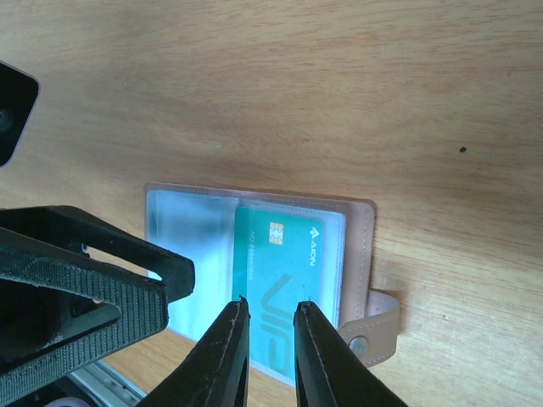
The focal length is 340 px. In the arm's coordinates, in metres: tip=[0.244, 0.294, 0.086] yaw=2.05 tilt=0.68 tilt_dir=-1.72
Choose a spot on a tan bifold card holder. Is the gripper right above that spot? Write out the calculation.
Tan bifold card holder: pixel (277, 250)
Where the gripper would land: (358, 262)
Offset right in the image ≈ -0.038 m
Offset up in the image ≈ 0.003 m
Image right, in the arm's axes = (cos(yaw), sin(yaw)) = (cos(2.05), sin(2.05)) = (-0.461, 0.887)
Image up, in the arm's axes = (-sin(yaw), cos(yaw)) = (-0.887, -0.461)
Move = offset right × image right + offset up × image up = -0.038 × (-0.461, 0.887) + 0.003 × (-0.887, -0.461) = (0.015, -0.035) m
Goal = tip + move = (0.244, 0.294) + (0.015, -0.035) = (0.259, 0.259) m
Distance to move = √(0.015² + (-0.035)²) = 0.038 m
Lined up (within 0.02 m)? 0.038 ≥ 0.02, so no
